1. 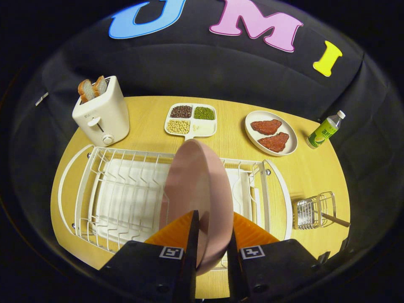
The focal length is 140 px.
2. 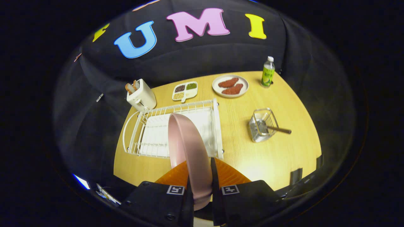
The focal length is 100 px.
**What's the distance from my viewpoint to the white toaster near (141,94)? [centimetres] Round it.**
45 centimetres

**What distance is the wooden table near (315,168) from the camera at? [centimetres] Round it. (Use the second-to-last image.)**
36 centimetres

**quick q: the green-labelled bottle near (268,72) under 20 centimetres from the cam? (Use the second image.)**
nope

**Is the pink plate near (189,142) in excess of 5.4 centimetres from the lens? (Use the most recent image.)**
yep

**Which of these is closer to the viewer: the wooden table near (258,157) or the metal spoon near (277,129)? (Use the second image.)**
the metal spoon

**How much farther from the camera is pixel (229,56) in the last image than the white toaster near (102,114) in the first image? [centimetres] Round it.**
34 centimetres

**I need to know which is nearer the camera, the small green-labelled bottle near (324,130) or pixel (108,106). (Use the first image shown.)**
pixel (108,106)

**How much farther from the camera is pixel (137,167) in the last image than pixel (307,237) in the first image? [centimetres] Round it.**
14 centimetres

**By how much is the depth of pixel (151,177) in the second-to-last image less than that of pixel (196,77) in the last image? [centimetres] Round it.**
43 centimetres

